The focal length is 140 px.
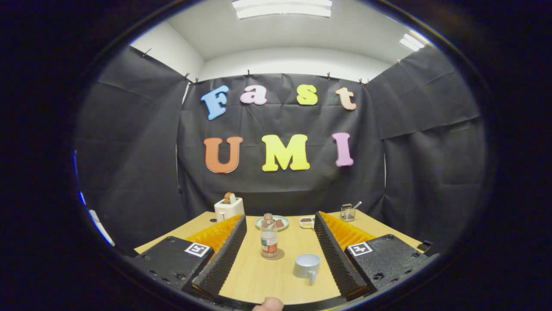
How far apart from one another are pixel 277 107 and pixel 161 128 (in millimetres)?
938

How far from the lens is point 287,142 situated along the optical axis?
3.378 ft

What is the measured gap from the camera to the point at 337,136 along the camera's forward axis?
1.055 meters

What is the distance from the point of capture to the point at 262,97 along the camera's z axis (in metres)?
1.059

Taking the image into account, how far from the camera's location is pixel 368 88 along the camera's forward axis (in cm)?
109.7

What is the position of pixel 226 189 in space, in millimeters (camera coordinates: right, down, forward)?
(-381, 232, 943)

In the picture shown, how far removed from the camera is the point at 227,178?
0.955 m

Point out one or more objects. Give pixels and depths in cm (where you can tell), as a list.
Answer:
- clear bottle (268, 236)
- small dish (307, 222): 73.9 cm
- pale grey cup (307, 265): 28.2 cm
- pale green plate (258, 223)
- white toaster (228, 208): 65.4 cm
- wooden table (258, 280)

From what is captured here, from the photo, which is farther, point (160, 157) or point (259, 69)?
point (259, 69)

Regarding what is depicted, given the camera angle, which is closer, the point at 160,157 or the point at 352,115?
the point at 160,157

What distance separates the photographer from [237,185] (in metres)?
0.952

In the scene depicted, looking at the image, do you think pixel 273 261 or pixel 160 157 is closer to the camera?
pixel 273 261

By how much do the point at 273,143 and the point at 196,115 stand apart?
73.0cm

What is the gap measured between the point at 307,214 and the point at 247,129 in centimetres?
86.1

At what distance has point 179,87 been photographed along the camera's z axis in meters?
0.856

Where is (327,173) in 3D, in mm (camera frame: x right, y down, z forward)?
(357, 107, 1016)

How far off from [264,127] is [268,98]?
309 mm

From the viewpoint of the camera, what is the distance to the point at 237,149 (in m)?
0.992
